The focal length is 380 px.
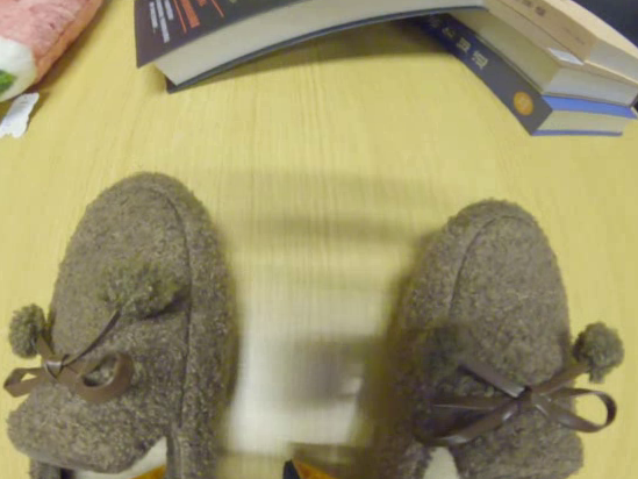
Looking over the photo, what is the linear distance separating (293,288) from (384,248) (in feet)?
0.179

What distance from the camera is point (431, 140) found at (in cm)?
23.9

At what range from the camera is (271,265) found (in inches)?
7.39

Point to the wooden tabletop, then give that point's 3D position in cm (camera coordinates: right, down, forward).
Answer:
[328, 161], at (0.7, -5.5, 22.3)

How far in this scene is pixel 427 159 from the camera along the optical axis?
23.0 cm

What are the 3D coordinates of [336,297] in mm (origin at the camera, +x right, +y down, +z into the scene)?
(9, 32, 182)

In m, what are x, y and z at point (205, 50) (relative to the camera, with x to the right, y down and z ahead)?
(-0.068, -0.154, 0.219)

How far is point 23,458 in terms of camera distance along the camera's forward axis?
12.6 centimetres

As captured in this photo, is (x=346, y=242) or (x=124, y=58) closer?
(x=346, y=242)

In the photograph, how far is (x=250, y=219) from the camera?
200mm

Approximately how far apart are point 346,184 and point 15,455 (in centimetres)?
27.2

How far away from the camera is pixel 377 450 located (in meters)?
0.149

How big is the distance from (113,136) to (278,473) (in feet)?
0.861

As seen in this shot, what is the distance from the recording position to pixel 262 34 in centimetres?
22.0

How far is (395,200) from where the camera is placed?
21.3cm

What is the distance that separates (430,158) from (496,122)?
0.289 feet

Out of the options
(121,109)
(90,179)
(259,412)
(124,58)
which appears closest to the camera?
(259,412)
